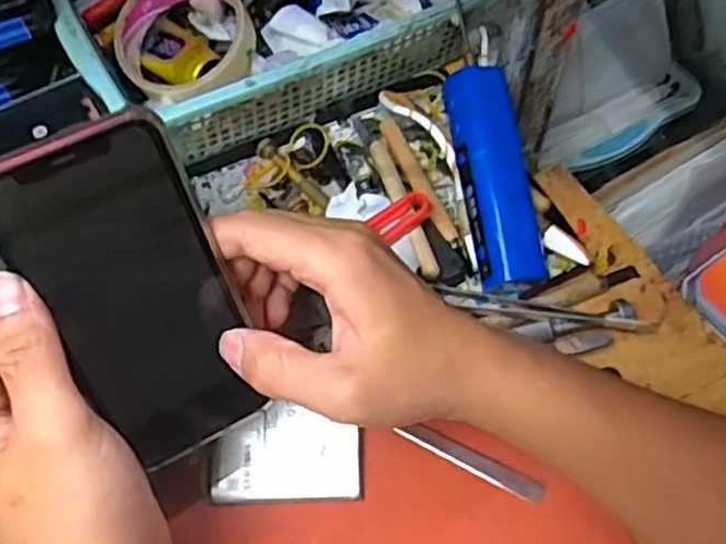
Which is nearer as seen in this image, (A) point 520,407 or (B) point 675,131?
(A) point 520,407

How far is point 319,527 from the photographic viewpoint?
0.36m

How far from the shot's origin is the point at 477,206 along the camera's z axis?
418 millimetres

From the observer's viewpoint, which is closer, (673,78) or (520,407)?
(520,407)

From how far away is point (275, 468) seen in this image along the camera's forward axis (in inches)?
14.71

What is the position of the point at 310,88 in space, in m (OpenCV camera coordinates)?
(-0.032, -0.114, 0.468)

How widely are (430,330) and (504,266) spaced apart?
0.381ft

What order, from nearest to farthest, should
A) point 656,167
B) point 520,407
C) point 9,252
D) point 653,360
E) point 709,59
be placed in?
point 9,252, point 520,407, point 653,360, point 656,167, point 709,59

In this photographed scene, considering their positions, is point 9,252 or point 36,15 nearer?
point 9,252

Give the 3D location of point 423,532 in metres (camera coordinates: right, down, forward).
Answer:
(0.031, 0.131, 0.360)

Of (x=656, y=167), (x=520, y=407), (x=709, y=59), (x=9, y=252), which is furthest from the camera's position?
(x=709, y=59)

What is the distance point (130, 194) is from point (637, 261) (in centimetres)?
30.0

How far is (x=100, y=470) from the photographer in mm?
260

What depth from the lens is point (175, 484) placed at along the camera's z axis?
36.9cm

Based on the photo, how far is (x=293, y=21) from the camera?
484 millimetres

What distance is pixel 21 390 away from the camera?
261 millimetres

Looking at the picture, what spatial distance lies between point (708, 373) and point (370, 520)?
0.21 metres

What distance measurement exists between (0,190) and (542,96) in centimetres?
30.6

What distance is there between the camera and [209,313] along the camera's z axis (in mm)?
337

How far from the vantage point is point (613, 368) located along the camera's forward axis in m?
0.41

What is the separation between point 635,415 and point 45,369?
0.782 ft

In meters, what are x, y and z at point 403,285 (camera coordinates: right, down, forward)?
(0.018, 0.006, 0.307)

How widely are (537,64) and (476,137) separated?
0.05 m
